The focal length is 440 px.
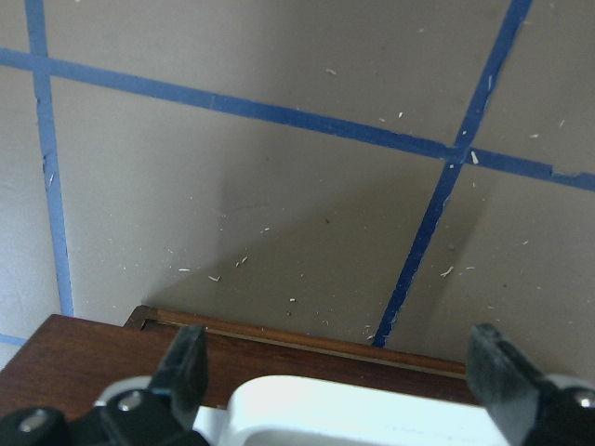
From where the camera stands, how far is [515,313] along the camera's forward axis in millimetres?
303

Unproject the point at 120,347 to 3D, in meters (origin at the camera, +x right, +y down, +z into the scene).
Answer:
(-0.119, 0.081, 0.280)

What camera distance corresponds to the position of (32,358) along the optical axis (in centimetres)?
26.0

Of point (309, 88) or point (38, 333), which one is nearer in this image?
point (309, 88)

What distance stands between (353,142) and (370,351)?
162 mm

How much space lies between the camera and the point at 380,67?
0.228 meters

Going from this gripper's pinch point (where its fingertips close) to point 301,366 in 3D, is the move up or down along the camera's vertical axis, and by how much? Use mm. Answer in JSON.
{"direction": "down", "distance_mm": 63}

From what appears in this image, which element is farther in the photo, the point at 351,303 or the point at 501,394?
the point at 351,303

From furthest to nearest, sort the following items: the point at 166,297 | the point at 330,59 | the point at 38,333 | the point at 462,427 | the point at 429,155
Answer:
the point at 166,297 → the point at 38,333 → the point at 429,155 → the point at 330,59 → the point at 462,427

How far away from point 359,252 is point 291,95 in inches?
4.36

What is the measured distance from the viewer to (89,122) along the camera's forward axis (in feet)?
0.845

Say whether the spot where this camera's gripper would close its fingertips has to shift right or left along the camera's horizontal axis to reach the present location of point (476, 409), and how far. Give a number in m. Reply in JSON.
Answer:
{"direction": "right", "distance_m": 0.058}

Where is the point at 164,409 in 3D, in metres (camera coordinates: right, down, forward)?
(-0.031, 0.041, 0.095)

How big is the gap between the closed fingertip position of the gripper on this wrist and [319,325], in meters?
0.170

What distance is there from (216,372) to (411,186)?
17.4 cm

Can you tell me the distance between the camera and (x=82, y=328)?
287 millimetres

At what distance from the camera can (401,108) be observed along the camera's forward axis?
0.237m

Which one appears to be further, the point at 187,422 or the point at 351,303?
the point at 351,303

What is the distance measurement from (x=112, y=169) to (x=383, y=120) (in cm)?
16.8

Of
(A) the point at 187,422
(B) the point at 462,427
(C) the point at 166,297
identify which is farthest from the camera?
(C) the point at 166,297

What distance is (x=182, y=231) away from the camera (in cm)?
29.2

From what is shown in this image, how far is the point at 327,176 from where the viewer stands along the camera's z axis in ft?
0.860

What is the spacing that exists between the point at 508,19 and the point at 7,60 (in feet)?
0.880

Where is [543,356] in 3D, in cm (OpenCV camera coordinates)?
(17.6, 9.9, 32.0)

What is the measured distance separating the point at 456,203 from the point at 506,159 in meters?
0.037

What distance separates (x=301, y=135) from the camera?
0.821 feet

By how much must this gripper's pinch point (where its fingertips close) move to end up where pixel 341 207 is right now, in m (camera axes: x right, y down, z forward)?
(0.012, -0.048, 0.112)
